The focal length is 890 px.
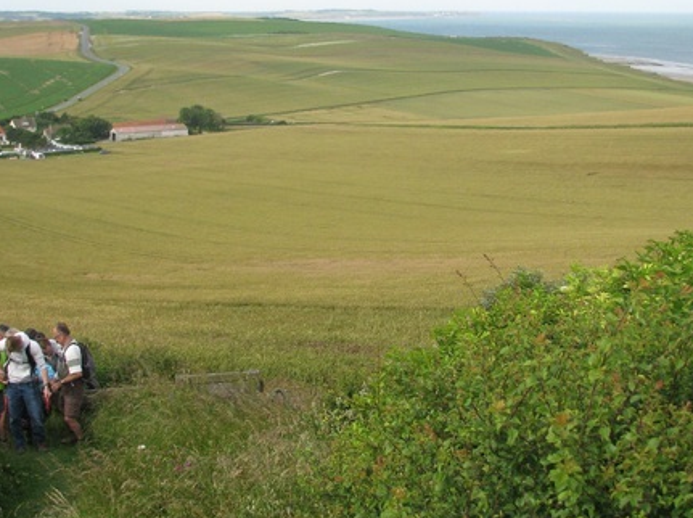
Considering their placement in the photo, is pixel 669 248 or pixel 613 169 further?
pixel 613 169

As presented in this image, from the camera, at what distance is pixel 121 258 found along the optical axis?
30.5 meters

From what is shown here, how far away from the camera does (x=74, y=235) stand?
34691mm

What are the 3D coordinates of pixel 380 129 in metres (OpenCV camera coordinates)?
(2.52, -9.66, 65.83)

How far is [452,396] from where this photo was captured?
4.83 m

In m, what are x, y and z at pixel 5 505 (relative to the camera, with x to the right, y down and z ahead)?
(-3.01, 2.17, 7.96)

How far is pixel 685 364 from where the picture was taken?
4.10m

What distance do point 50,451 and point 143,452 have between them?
6.69 ft

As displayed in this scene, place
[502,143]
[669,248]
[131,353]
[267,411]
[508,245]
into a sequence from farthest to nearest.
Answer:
[502,143]
[508,245]
[131,353]
[267,411]
[669,248]

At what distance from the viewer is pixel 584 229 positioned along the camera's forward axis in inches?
1254

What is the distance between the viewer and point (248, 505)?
631 centimetres

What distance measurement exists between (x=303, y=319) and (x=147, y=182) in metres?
31.0

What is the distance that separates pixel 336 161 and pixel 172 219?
16.8 meters

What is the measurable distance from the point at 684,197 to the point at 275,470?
3411 centimetres

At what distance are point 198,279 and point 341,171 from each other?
24.0 m

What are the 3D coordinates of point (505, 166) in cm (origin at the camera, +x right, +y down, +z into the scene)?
(843, -490, 4683)

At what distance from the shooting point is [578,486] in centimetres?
360

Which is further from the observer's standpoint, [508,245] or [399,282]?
[508,245]

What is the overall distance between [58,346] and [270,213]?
1104 inches

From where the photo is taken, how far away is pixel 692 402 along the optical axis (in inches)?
159

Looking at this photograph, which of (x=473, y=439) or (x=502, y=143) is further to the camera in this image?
(x=502, y=143)

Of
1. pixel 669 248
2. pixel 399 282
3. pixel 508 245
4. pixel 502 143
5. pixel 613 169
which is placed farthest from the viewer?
pixel 502 143

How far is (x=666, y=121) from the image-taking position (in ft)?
188
